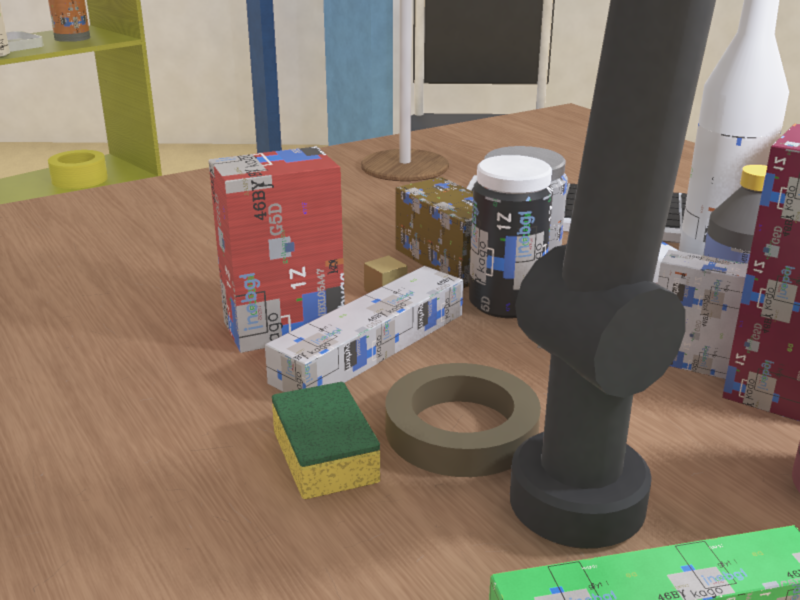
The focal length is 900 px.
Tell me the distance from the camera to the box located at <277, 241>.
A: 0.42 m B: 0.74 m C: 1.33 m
B
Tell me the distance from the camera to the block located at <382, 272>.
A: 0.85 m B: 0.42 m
A
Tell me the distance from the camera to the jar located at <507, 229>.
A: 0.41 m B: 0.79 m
B
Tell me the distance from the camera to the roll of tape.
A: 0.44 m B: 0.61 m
B
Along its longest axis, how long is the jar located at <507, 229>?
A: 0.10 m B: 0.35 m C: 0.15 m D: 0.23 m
C
